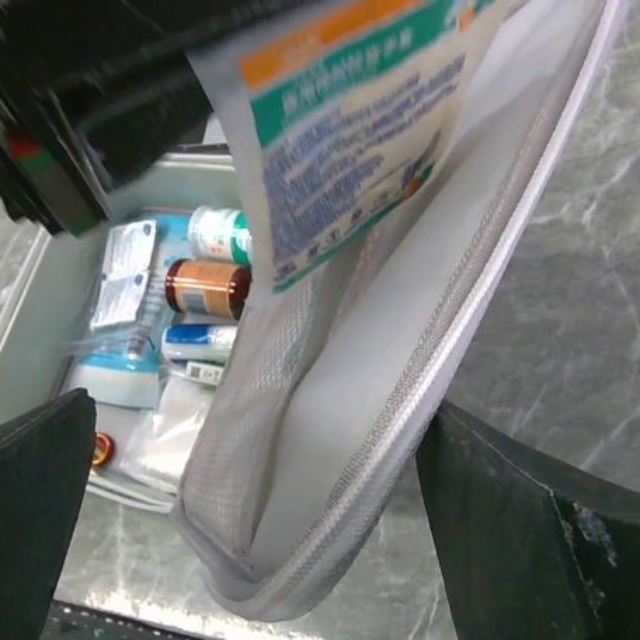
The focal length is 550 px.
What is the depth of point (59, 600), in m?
0.43
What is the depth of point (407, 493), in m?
0.37
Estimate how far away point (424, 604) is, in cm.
34.3
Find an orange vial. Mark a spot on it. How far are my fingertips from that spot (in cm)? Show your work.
Where the fingertips would meet: at (251, 402), depth ≈ 14.9 cm
Orange vial: at (212, 288), depth ≈ 42.0 cm
Ahead = object depth - fingertip depth = 42.0 - 14.9 = 27.1 cm
Right of the fingertips ≈ -4.0 cm
Down from the fingertips ≈ -5.3 cm
Straight-line distance = √(ahead² + right² + down²) = √(27.1² + (-4.0)² + (-5.3)²) = 27.9 cm
